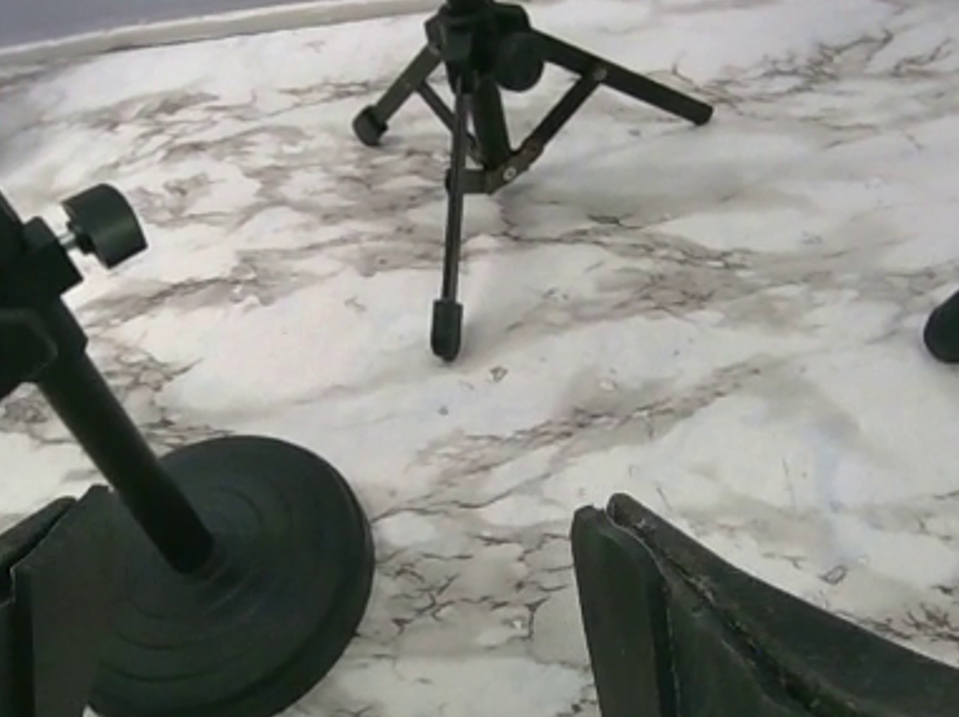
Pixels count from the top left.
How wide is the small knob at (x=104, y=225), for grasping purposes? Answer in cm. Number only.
1.7

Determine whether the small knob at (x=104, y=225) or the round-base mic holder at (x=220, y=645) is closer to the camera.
small knob

